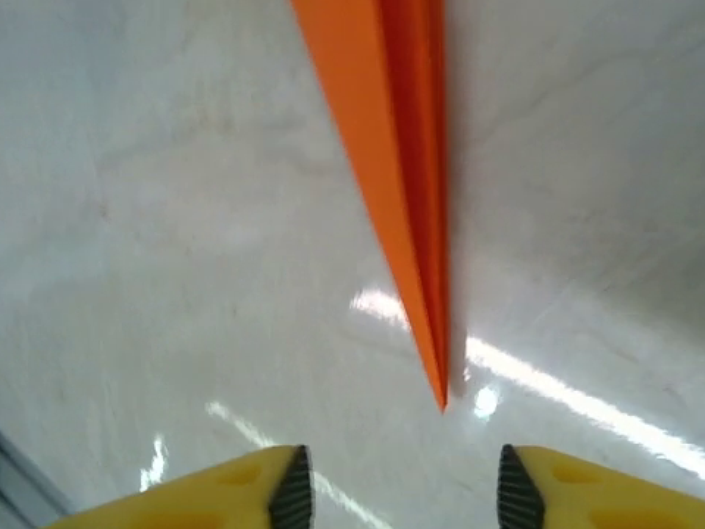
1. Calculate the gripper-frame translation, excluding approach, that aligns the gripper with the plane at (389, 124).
Left: 0.4 cm, then up: 3.7 cm.
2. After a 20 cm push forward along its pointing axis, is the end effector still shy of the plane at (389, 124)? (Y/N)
N.
